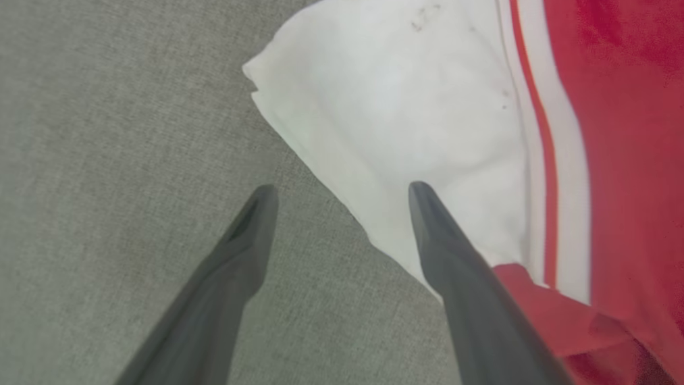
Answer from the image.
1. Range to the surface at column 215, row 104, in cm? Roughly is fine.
15 centimetres.
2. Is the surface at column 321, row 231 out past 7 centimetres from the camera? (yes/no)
Yes.
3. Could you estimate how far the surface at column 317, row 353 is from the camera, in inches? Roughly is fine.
6 inches.
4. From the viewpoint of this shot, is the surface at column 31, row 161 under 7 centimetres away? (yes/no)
No.
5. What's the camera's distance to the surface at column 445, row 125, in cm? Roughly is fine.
14 centimetres.
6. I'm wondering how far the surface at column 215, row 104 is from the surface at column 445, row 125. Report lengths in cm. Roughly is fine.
10 centimetres.
